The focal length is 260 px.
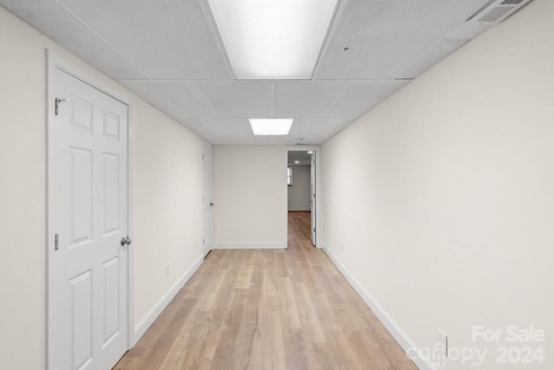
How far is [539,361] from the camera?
117 cm

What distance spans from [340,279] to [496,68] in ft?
10.6

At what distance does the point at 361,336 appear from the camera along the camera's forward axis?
245 cm

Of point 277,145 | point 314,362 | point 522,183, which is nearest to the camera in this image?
point 522,183

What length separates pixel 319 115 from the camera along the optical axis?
10.4 ft

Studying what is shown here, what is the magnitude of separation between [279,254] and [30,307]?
4156mm

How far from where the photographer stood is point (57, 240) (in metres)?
1.53

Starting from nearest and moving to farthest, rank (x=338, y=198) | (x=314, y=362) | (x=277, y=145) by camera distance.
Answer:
(x=314, y=362), (x=338, y=198), (x=277, y=145)

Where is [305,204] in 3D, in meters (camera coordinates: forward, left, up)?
(12.93, -1.42, -0.96)

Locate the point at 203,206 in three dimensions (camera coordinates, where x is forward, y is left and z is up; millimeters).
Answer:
(4950, 1391, -401)

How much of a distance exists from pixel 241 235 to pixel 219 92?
387 centimetres

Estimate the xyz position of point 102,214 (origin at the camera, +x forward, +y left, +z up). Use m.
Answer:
(1.94, 1.29, -0.22)

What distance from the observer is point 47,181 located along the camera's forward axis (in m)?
1.45

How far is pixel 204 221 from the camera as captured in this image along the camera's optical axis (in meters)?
4.94

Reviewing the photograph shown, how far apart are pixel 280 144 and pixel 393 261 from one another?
3572 millimetres

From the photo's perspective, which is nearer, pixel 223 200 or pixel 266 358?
pixel 266 358

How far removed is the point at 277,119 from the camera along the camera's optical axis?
11.6 ft

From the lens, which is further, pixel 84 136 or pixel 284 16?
pixel 84 136

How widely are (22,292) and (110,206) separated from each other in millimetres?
812

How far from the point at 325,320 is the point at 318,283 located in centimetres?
101

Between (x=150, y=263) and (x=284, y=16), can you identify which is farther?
(x=150, y=263)

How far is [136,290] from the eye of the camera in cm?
242

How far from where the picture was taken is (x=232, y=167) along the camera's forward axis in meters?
5.68
